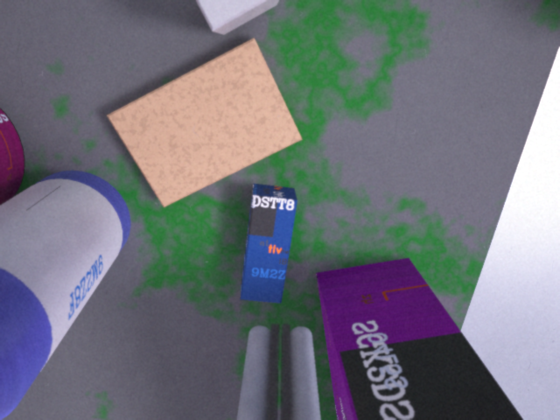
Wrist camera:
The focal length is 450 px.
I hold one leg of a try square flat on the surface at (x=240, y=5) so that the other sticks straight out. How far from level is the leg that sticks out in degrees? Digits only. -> 89
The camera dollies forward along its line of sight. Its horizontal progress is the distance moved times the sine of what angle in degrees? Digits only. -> 20
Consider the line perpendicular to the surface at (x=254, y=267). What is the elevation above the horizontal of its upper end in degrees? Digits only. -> 90
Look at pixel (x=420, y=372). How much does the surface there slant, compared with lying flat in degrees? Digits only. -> 90
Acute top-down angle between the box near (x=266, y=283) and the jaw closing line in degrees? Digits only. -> 83
